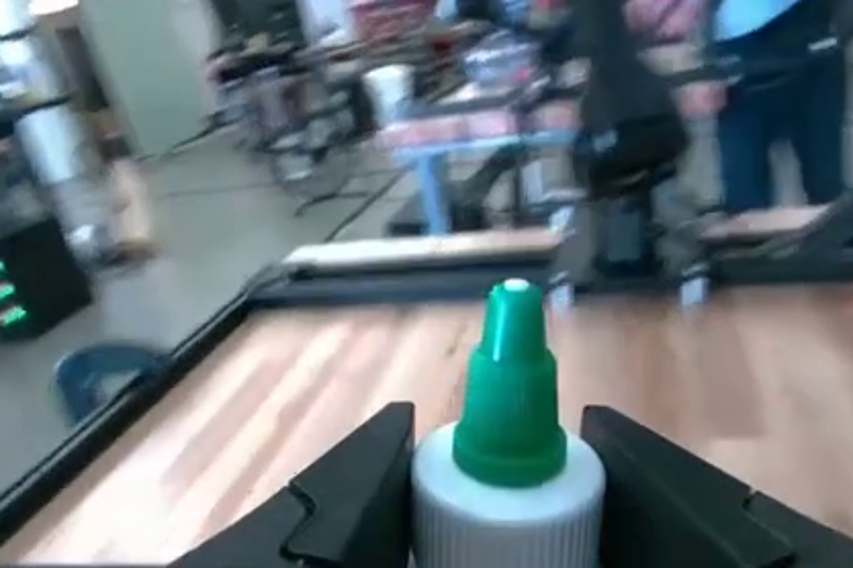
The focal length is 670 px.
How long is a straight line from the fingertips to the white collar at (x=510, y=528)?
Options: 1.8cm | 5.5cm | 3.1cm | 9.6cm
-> 3.1cm
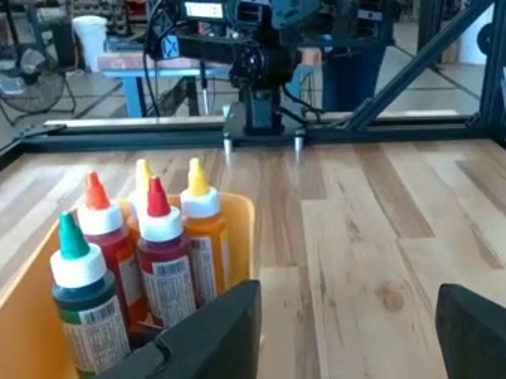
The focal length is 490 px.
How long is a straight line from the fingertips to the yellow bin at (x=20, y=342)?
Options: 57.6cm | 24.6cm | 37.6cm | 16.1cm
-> 24.6cm
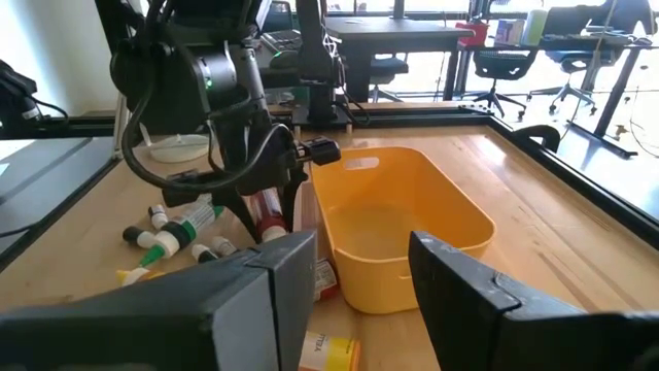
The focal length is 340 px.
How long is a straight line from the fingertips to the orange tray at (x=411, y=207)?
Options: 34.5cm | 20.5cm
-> 34.5cm
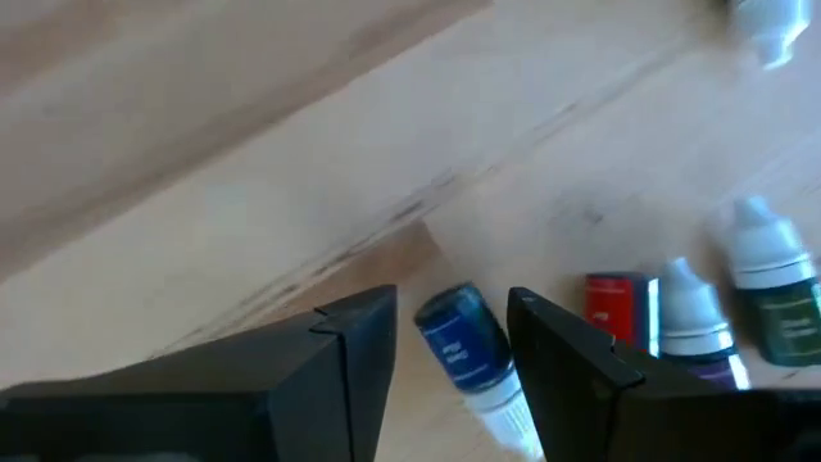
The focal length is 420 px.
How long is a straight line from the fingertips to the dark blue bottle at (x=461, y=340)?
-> 1.1cm
